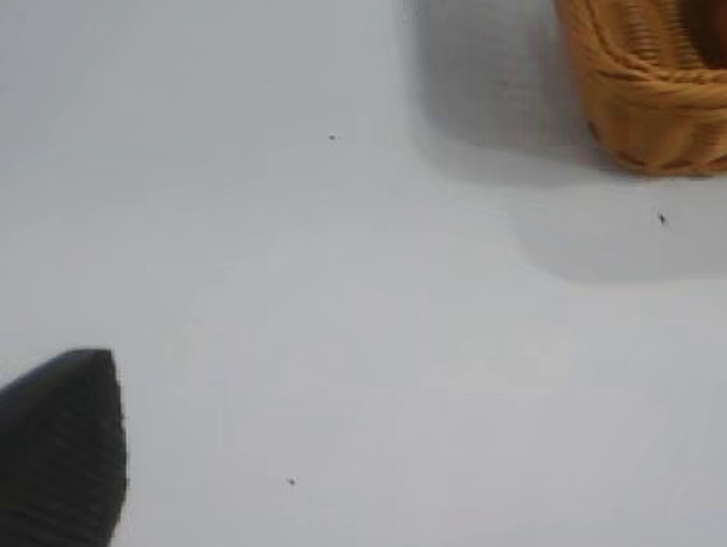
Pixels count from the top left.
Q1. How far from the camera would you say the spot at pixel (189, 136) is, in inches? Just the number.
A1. 19.2

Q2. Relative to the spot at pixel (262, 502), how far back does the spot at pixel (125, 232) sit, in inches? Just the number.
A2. 2.9

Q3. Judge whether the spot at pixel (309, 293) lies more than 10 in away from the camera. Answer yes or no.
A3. Yes

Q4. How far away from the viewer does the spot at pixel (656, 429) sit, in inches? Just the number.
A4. 15.5

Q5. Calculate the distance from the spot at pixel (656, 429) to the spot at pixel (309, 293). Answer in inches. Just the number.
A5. 6.3

